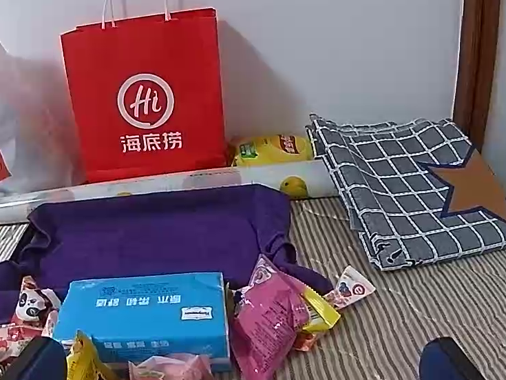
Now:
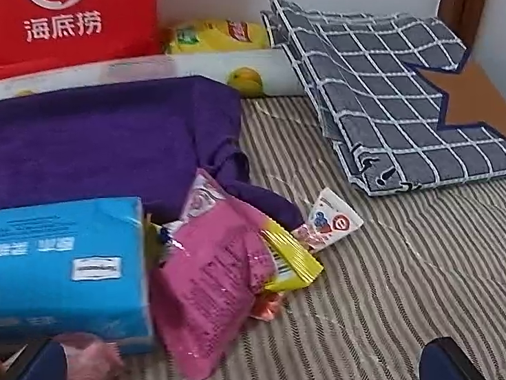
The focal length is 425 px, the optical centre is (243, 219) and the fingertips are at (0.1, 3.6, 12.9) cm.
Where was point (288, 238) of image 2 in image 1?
[320, 299]
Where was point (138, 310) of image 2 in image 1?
[223, 338]
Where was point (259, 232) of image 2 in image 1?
[299, 294]
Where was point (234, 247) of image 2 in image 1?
[283, 303]
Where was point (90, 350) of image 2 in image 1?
[190, 363]
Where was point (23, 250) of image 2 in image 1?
[146, 302]
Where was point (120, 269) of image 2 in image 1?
[211, 314]
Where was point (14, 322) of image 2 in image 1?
[140, 345]
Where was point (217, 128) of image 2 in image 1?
[272, 226]
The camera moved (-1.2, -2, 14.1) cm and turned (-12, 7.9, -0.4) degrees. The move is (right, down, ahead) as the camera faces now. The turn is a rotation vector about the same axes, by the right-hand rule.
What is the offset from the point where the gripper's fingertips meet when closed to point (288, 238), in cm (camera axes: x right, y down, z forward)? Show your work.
Same point in image 1: (320, 299)
Lens distortion: too large to triangulate
Depth ~ 25.4 cm
Right of the camera = (x - centre x) * depth / focal length = (288 - 243) * 25.4 / 425 = 2.7 cm
Down from the camera = (y - centre y) * depth / focal length = (238 - 219) * 25.4 / 425 = 1.1 cm
From the fingertips = (right, down, depth) - fingertips = (2.7, 1.1, 25.4) - (0.1, 3.6, 12.9) = (2.6, -2.5, 12.5) cm
Between the fingers? no
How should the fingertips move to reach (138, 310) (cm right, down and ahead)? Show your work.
Same point in image 1: (223, 338)
Lens distortion: small
Without the rotation = (223, 338) rotated by (12, -7.9, 0.4) degrees = (165, 247)
Parallax in y = 247 - 310 = -63 px
Pixels from centre = 247 - 219 = 28 px
Depth = (focal length * move down - pixels from centre * move ahead) / parallax = (425 * (-2) - 28 * 14.1) / (-63) = (-850 - 394.8) / (-63) = -1244.8 / (-63) = 19.8 cm
Right of the camera ~ -5.1 cm
Down from the camera ~ 4.4 cm
From the fingertips = (right, down, depth) - fingertips = (-5.1, 4.4, 19.8) - (0.1, 3.6, 12.9) = (-5.2, 0.8, 6.9) cm
Between the fingers? no
